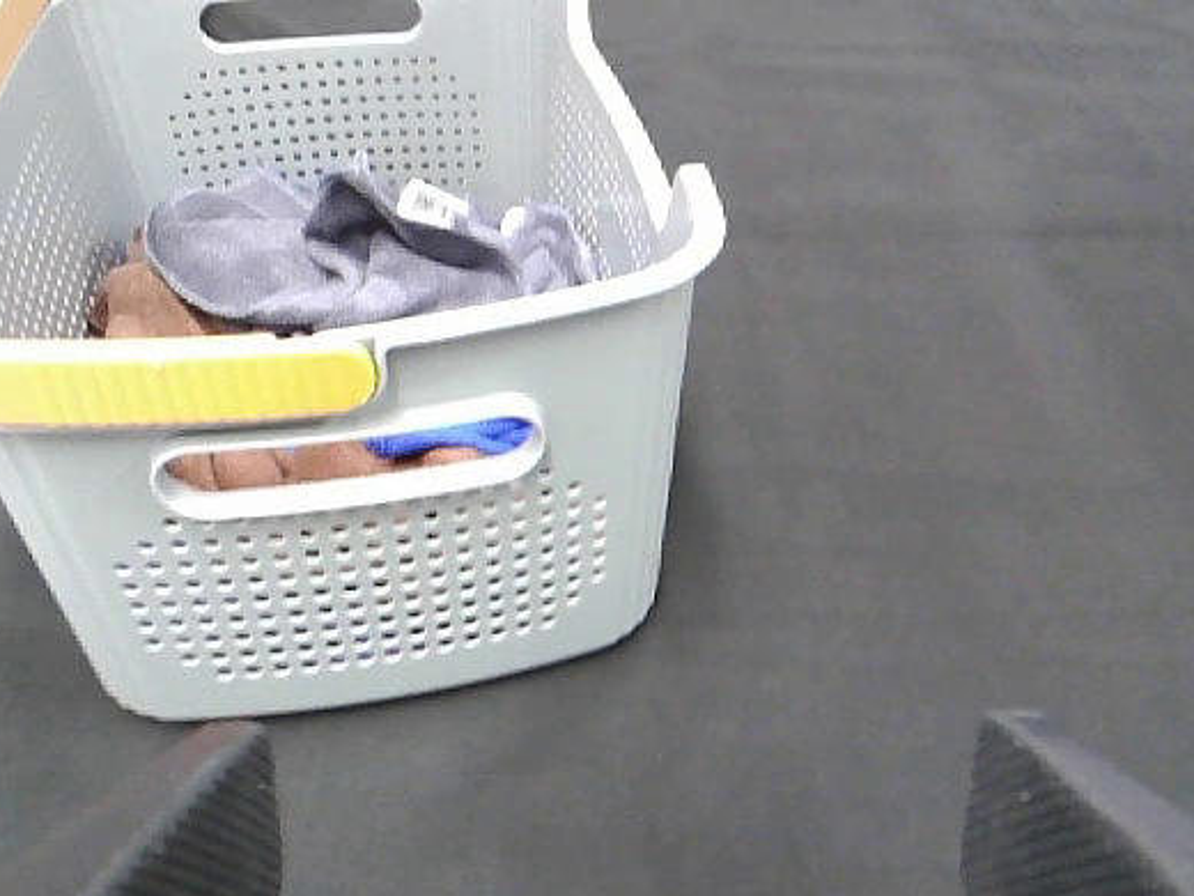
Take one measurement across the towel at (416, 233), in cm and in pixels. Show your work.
Real size ≈ 21.1 cm
Edge pixels: (155, 266), (568, 215)
Size in pixels = √((568 − 155)² + (266 − 215)²) = 416 px
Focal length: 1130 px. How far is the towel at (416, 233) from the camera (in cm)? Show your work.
Depth = focal length × real size / size in pixels = 1130 × 21.1 / 416 = 57.3 cm
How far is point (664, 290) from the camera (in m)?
0.348
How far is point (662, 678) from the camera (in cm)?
47.6
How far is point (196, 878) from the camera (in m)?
0.093
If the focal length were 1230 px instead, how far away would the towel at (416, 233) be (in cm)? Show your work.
Depth = focal length × real size / size in pixels = 1230 × 21.1 / 416 = 62.4 cm
